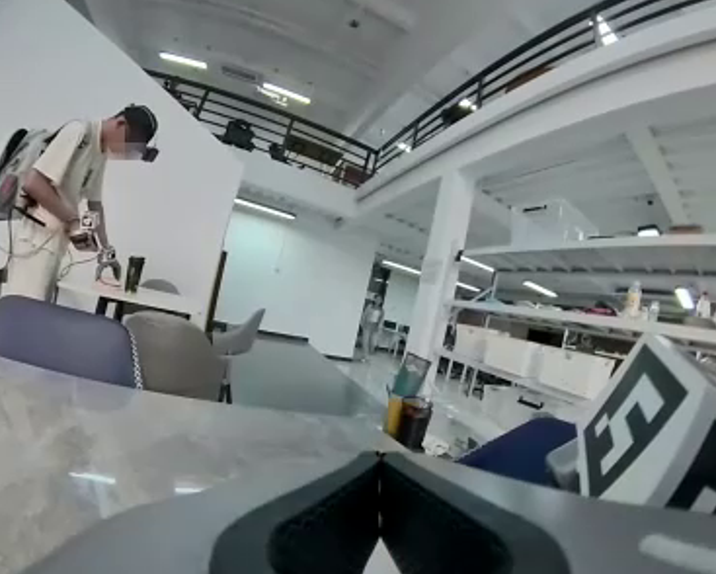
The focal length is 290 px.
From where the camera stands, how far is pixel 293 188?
171.06 inches

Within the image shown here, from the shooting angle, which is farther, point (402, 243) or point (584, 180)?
point (402, 243)

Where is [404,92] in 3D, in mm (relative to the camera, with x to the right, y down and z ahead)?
(802, -3596, 4916)

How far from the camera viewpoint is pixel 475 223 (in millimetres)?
3985

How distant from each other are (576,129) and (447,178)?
4.068 ft

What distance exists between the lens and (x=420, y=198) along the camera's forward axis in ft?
11.348

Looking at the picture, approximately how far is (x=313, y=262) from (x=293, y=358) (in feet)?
6.676

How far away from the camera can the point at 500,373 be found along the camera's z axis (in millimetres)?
1713

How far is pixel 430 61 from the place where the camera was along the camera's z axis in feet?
13.458

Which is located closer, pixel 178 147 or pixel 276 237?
pixel 178 147

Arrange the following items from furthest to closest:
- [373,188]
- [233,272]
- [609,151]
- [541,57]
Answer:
1. [233,272]
2. [373,188]
3. [541,57]
4. [609,151]

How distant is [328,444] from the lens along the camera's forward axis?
39.6cm

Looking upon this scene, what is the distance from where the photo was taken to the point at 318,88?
259.83 inches

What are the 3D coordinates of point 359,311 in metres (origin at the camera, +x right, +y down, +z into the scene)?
(0.034, 0.490, 5.928)

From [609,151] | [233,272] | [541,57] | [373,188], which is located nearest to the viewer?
[609,151]

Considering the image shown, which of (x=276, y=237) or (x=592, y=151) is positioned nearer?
(x=592, y=151)

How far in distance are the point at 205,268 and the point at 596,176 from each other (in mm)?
3825

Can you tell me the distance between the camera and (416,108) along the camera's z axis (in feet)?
20.578

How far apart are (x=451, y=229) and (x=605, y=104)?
1.528 metres

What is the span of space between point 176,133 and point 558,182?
3816 mm

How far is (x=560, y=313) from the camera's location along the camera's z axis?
147.9cm

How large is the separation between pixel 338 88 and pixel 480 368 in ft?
23.505

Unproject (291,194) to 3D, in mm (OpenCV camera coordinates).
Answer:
(-1000, -1396, 4349)
